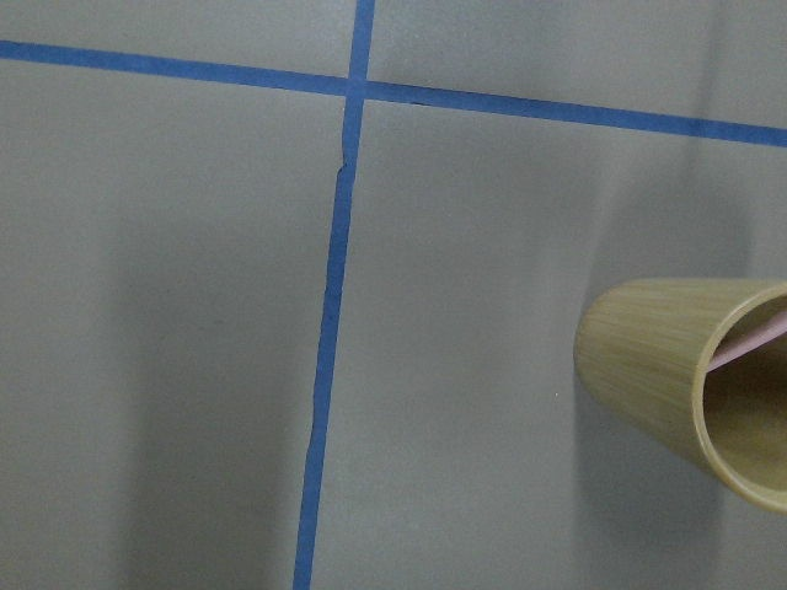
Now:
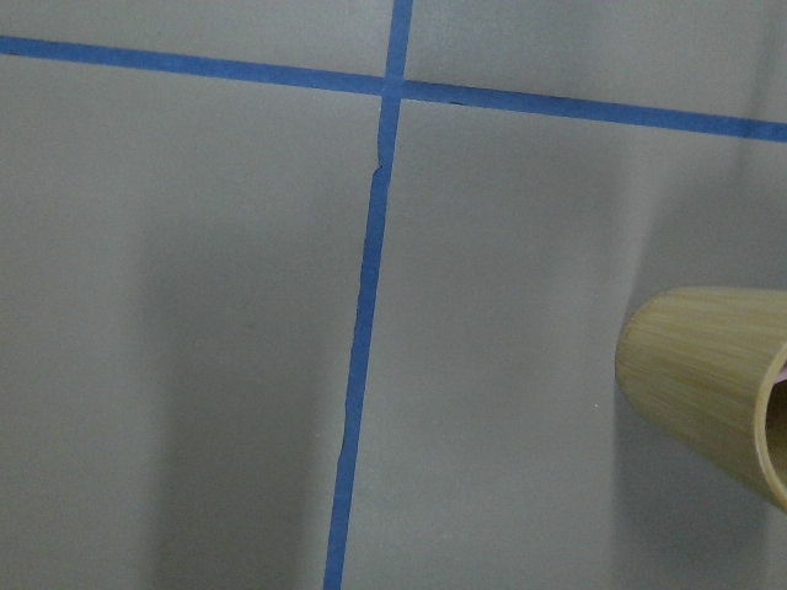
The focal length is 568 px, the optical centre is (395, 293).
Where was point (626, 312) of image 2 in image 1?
[584, 304]
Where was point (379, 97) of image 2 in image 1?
[343, 97]
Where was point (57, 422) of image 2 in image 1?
[25, 420]
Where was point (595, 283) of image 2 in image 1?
[554, 276]
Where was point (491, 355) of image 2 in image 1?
[455, 347]
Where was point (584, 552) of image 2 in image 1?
[548, 537]
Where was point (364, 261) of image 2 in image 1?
[330, 257]
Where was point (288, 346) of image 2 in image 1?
[256, 341]
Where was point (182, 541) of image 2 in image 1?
[153, 536]
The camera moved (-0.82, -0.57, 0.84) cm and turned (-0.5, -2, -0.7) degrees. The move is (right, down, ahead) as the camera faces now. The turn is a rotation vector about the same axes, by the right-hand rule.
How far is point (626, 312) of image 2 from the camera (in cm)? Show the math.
Match in image 1: (584, 304)
Lens distortion: small
Without the rotation = (584, 304) rotated by (0.5, 2, 0.7) degrees = (606, 302)
Shift in x = 606 - 626 = -20 px
Pixels from centre = 606 - 395 = 211 px
Depth = (focal length · move right - pixels from centre · move ahead) / shift = (568 · (-0.82) - 211 · 0.84) / (-20) = (-465.76 - 177.24) / (-20) = -643 / (-20) = 32.1 cm
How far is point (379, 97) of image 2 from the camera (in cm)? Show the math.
Match in image 1: (343, 97)
Lens distortion: small
Without the rotation = (343, 97) rotated by (0.5, 2, 0.7) degrees = (365, 91)
Shift in x = 365 - 379 = -14 px
Pixels from centre = 365 - 395 = -30 px
Depth = (focal length · move right - pixels from centre · move ahead) / shift = (568 · (-0.82) - (-30) · 0.84) / (-14) = (-465.76 - (-25.2)) / (-14) = -440.56 / (-14) = 31.5 cm
